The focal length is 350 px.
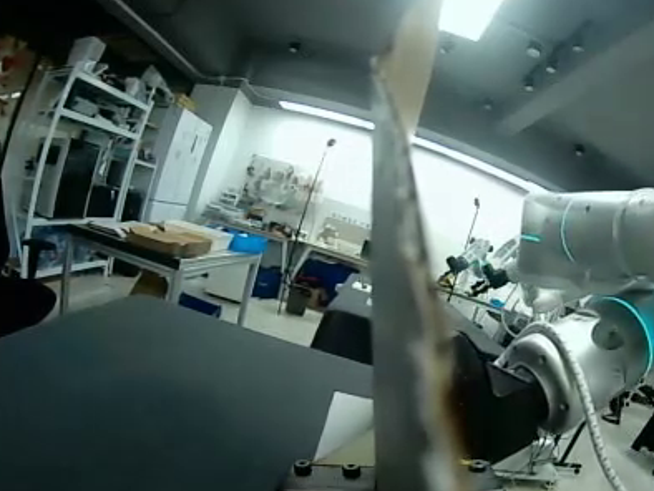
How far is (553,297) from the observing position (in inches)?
46.59

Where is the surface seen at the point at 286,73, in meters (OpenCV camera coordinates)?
(-0.632, -2.360, 4.359)

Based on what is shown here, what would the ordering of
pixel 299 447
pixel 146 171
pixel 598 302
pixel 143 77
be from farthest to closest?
pixel 146 171
pixel 143 77
pixel 299 447
pixel 598 302

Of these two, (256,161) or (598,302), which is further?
(256,161)

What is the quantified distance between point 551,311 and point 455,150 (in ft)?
12.362

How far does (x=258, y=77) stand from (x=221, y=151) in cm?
113.7

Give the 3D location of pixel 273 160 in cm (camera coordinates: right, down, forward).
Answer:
(-79.1, -123.3, 488.1)

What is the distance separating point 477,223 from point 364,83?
253.3 cm

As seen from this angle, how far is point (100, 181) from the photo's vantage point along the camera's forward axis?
2914 mm

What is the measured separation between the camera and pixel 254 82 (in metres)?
4.375

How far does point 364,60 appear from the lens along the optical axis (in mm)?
4087

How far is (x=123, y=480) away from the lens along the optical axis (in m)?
0.222

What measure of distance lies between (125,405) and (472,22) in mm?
2320

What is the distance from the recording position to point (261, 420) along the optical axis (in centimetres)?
39.5

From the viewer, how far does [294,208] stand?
4.847 meters

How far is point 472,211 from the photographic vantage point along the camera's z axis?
471.0 centimetres

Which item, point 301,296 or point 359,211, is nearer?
point 301,296
